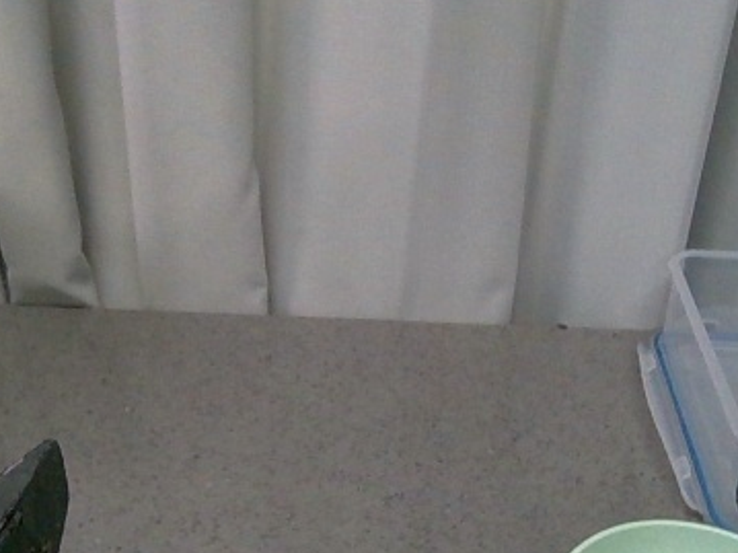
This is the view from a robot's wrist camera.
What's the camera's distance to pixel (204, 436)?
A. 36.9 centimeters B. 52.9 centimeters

B. 52.9 centimeters

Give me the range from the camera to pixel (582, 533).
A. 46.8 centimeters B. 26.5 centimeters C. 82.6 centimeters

A. 46.8 centimeters

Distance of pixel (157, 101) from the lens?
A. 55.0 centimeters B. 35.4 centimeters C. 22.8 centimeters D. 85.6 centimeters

A. 55.0 centimeters

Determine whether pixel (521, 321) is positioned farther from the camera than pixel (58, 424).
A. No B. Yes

B. Yes

